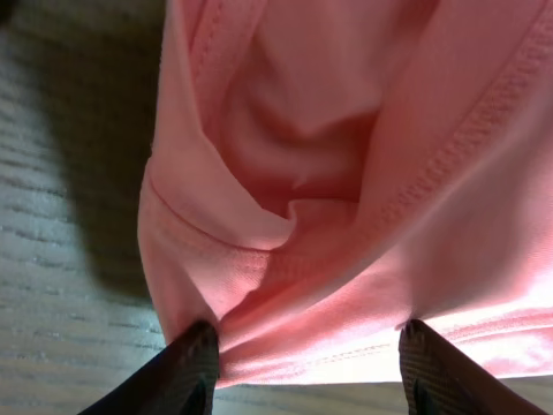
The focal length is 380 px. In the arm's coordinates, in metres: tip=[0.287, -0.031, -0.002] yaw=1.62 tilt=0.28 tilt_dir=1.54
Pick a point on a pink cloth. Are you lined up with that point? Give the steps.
Pink cloth: at (413, 163)
Where the gripper would land: (305, 340)
Error right in the picture ≈ 0.024 m
Error up in the picture ≈ 0.046 m
Picture right, in the arm's axes = (cos(yaw), sin(yaw)) = (cos(1.62), sin(1.62)) = (-0.049, 0.999)
Picture up, in the arm's axes = (-sin(yaw), cos(yaw)) = (-0.999, -0.049)
Move = error right × picture right + error up × picture up = 0.024 × (-0.049, 0.999) + 0.046 × (-0.999, -0.049) = (-0.047, 0.022) m
New position = tip + move = (0.287, -0.031) + (-0.047, 0.022) = (0.240, -0.009) m
Length of the move = √((-0.047)² + 0.022²) = 0.052 m
Lined up (within 0.02 m)? 0.052 ≥ 0.02, so no
